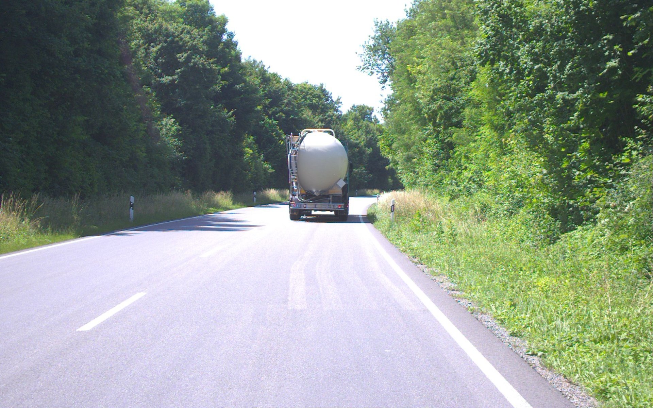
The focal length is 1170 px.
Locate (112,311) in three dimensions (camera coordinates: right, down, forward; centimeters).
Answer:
(-252, 132, 1388)

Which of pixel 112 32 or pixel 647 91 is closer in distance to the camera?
pixel 647 91

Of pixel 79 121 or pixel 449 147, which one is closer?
pixel 79 121

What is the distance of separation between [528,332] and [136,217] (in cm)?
3153

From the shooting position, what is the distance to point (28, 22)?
1553 inches

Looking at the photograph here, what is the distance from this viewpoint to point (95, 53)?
4865 cm

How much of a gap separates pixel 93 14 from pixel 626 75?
75.0ft

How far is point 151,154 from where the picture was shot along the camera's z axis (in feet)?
226

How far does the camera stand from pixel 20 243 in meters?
25.7

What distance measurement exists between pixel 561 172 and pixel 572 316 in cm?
1584

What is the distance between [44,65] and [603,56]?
2210cm

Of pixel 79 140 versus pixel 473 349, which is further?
pixel 79 140

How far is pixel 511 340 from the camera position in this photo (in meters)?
12.0

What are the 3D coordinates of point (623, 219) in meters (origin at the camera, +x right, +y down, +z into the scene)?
(6.13, 0.40, 23.87)

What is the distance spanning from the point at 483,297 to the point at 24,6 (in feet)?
88.9

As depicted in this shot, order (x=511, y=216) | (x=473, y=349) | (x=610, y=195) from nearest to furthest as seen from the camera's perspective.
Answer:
(x=473, y=349)
(x=610, y=195)
(x=511, y=216)

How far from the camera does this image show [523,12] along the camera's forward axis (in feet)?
89.1

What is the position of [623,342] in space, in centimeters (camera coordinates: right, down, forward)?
(302, 143, 1175)

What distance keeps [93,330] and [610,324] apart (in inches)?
218

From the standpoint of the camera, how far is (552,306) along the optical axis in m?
14.5

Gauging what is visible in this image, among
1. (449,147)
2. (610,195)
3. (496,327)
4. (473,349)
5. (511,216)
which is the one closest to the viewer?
(473,349)

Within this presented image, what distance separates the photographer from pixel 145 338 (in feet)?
37.5

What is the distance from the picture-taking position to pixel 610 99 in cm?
2486
